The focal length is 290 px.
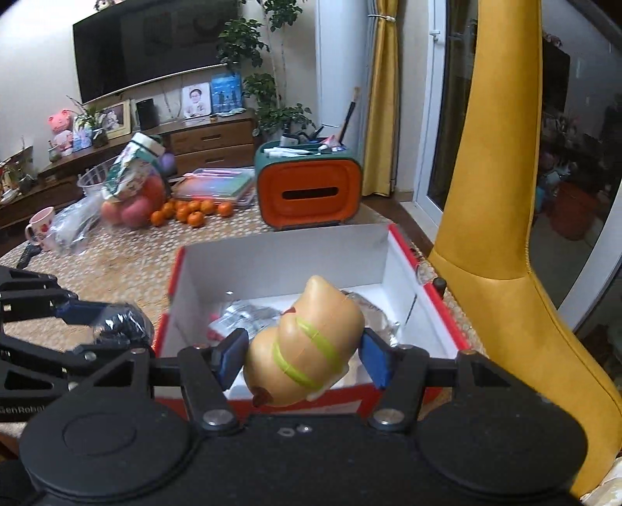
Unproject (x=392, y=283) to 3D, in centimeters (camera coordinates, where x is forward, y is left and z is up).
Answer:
(38.9, -12.1, -2.5)

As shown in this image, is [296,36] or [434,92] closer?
[434,92]

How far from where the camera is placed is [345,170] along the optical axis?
1.605 ft

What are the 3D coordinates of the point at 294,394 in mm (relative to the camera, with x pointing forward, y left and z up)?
(120, 4, -57)

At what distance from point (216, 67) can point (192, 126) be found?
20.04 inches

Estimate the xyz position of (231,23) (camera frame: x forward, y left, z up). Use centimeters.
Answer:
(120.3, 42.6, 140.3)

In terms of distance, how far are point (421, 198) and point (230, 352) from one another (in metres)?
1.676

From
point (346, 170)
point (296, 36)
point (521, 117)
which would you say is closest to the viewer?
point (521, 117)

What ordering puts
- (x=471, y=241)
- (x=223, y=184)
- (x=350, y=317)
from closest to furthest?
(x=350, y=317) < (x=471, y=241) < (x=223, y=184)

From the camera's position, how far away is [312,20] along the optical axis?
130.6 centimetres

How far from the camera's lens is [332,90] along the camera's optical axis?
143.9 centimetres

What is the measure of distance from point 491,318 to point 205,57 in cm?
200.7

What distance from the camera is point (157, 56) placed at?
135.8 cm

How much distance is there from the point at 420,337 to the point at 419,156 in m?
1.437

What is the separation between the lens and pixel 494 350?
383 millimetres

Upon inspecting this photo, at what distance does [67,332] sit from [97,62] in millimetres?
2047

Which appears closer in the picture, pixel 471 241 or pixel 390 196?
pixel 471 241

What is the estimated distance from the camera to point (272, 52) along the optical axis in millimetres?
1443

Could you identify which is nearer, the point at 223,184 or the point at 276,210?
the point at 276,210

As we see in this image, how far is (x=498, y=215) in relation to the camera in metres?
0.373

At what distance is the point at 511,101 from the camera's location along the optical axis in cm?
28.3

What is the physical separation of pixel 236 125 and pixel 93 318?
5.410 ft

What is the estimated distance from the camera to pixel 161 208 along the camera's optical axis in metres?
0.625
